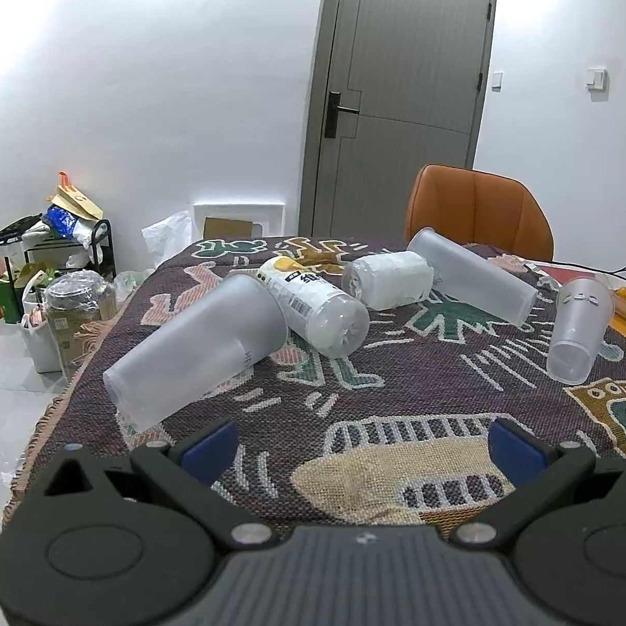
[request] What's the actual width across the labelled plastic bottle located at (320, 312)?
[reply] Best guess: 0.056 metres.
[request] Which is nearer to the camera, would you say: the frosted cup located at (232, 326) or the labelled plastic bottle located at (320, 312)?
[reply] Going with the frosted cup.
[request] Work out how far the patterned cloth located at (375, 435) is from the camera's viewpoint.
[reply] About 0.284 metres from the camera.
